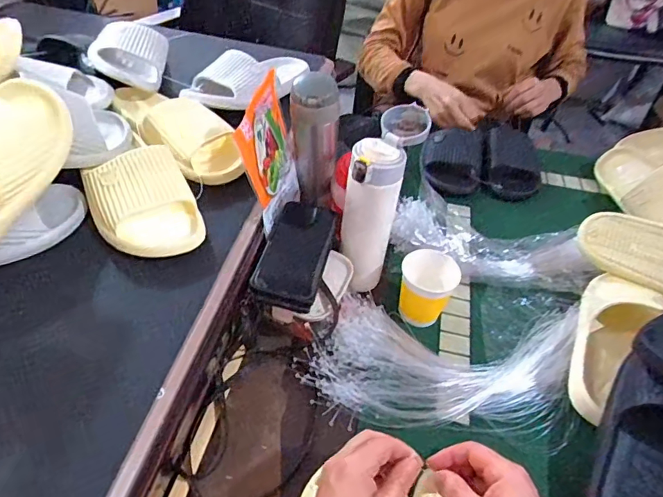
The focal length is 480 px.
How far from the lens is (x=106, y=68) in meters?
0.700

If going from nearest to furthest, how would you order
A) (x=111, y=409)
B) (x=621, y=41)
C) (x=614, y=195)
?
(x=111, y=409), (x=614, y=195), (x=621, y=41)

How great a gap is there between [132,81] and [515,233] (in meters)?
0.654

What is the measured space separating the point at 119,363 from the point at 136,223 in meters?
0.162

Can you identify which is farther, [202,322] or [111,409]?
[202,322]

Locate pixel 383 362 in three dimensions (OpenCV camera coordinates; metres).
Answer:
(0.061, 0.136, 0.566)

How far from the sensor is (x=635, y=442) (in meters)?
0.476

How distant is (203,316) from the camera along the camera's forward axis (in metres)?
0.477

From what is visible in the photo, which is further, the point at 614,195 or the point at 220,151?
the point at 614,195

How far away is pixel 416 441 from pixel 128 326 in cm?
32.4

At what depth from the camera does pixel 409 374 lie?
56.4cm

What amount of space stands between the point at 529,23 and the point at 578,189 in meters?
0.383

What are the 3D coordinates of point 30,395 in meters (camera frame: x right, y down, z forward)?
(-0.261, 0.128, 0.414)

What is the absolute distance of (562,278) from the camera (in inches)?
25.78

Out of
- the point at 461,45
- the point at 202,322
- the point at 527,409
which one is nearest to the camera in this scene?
the point at 202,322

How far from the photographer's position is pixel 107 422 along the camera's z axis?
0.404 m

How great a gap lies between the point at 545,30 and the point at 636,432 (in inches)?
32.70

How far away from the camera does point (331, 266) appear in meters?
0.599

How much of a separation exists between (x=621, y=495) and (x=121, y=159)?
0.626 meters

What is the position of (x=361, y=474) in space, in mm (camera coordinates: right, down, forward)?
(24, 180, 379)

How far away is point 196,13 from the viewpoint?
134.8cm

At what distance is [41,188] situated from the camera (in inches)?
19.17

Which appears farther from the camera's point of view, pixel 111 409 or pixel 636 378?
pixel 636 378
